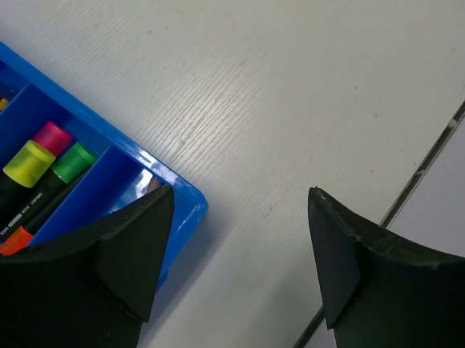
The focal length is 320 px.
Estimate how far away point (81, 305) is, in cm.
7.1
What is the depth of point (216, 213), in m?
0.300
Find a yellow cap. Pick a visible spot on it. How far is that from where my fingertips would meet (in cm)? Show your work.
Where the fingertips would meet: pixel (239, 194), depth ≈ 14.9 cm
Yellow cap: pixel (33, 160), depth ≈ 26.3 cm
Ahead = object depth − fingertip depth = 26.3 − 14.9 = 11.4 cm
Right of the fingertips ≈ -17.8 cm
Down from the fingertips ≈ -1.6 cm
Total distance = √(ahead² + right² + down²) = √(11.4² + (-17.8)² + (-1.6)²) = 21.2 cm
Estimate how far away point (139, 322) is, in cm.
10.6
